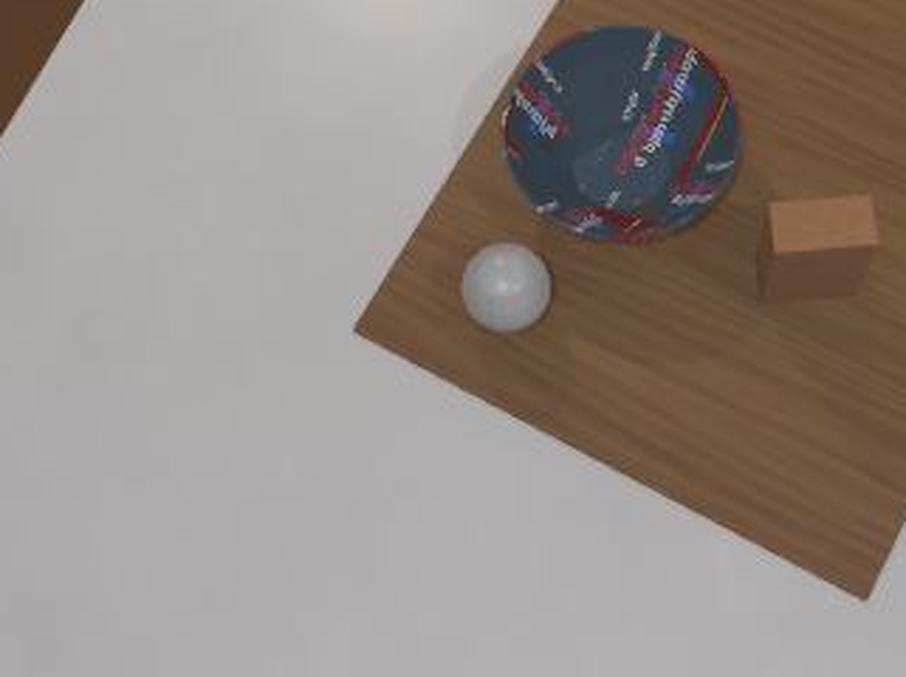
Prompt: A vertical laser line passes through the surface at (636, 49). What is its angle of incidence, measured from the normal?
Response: About 56 degrees

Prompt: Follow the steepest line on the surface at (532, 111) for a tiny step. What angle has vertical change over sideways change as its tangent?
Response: About 53 degrees

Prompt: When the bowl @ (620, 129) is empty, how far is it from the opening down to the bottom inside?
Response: About 4 cm

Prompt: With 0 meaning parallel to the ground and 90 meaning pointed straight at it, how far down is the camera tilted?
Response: About 70 degrees

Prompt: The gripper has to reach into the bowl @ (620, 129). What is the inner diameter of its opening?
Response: About 10 cm

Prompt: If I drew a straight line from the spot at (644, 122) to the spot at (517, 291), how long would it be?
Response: About 12 cm

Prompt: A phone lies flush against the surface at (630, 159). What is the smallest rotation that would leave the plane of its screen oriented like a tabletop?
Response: About 0 degrees

